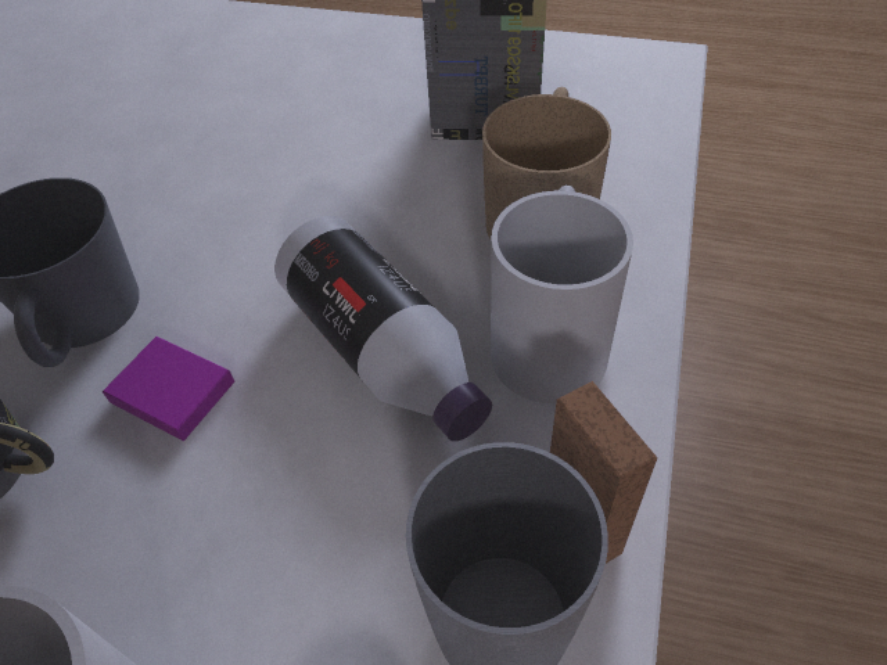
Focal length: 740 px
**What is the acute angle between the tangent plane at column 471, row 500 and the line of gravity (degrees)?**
3

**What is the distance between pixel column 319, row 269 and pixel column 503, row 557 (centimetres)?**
18.9

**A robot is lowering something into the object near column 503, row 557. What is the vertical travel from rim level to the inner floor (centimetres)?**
10.2

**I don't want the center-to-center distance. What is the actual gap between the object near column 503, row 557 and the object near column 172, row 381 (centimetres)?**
17.1

